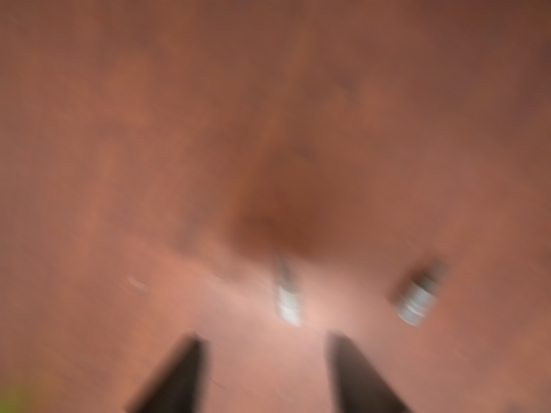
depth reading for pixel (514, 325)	13.5cm.
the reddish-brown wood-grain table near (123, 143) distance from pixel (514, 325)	23.6cm.
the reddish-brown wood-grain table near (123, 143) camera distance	11.7cm.
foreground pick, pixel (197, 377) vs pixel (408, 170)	Pixel (197, 377).
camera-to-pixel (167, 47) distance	10.9cm.
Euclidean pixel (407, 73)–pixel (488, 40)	3.6cm.
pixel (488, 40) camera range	10.9cm.
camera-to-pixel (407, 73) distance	11.1cm.
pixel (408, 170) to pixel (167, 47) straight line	12.9cm.
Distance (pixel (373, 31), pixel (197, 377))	15.3cm.
